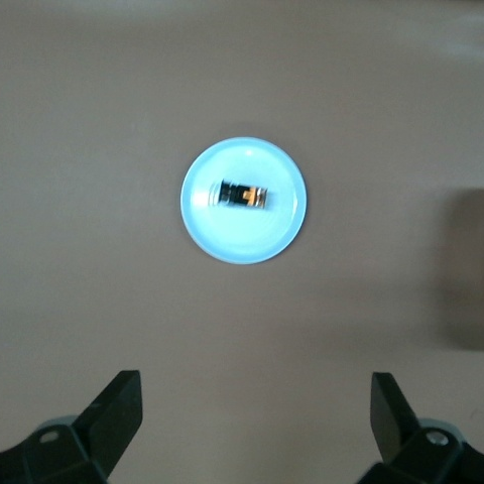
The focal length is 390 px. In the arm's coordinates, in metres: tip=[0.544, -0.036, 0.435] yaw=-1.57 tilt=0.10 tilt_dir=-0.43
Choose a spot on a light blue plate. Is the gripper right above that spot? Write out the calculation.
Light blue plate: pixel (238, 234)
Where the gripper would land: (262, 286)
Gap right in the image ~ -0.036 m
Gap up in the image ~ 0.081 m
Image right, in the arm's axes = (cos(yaw), sin(yaw)) = (cos(-1.57), sin(-1.57)) = (0.001, -1.000)
Image up, in the arm's axes = (-sin(yaw), cos(yaw)) = (1.000, 0.001)
Move = gap right * image right + gap up * image up = -0.036 * (0.001, -1.000) + 0.081 * (1.000, 0.001) = (0.081, 0.036) m
New position = tip + move = (0.544, -0.036) + (0.081, 0.036) = (0.625, 0.000) m
Length of the move = sqrt(0.081**2 + 0.036**2) = 0.089 m
Lined up (within 0.02 m)? 0.089 >= 0.02, so no
